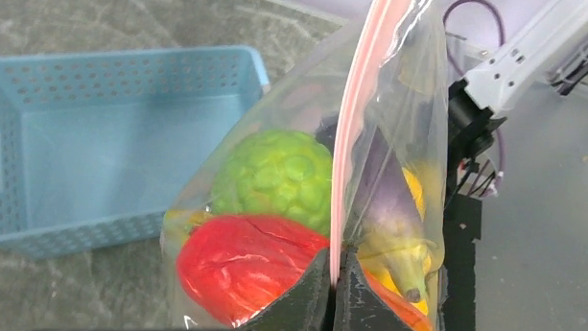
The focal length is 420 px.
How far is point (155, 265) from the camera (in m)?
0.463
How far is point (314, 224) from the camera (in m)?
0.194
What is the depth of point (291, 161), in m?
0.203
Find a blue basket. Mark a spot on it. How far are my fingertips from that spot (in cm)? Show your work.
Where the fingertips would meet: at (339, 258), depth ≈ 14.9 cm
Blue basket: at (96, 126), depth ≈ 51.0 cm
Ahead = object depth - fingertip depth = 51.0 - 14.9 = 36.1 cm
Right of the fingertips ≈ -31.8 cm
Down from the fingertips ≈ -12.1 cm
Distance = √(ahead² + right² + down²) = √(36.1² + (-31.8)² + (-12.1)²) = 49.6 cm
